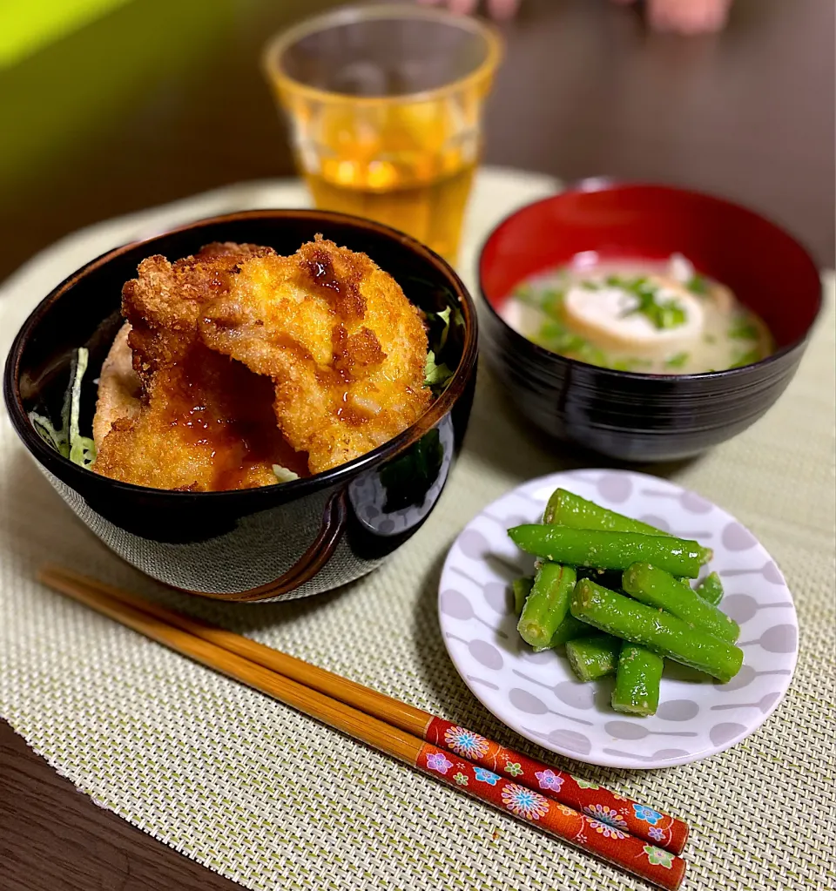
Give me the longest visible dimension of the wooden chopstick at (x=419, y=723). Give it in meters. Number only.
0.200
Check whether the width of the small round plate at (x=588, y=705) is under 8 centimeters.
No
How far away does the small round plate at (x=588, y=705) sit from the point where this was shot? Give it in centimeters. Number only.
37.1
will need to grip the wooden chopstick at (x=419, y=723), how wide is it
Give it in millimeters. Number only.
7
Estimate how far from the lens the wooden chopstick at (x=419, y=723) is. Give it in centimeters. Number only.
37.0
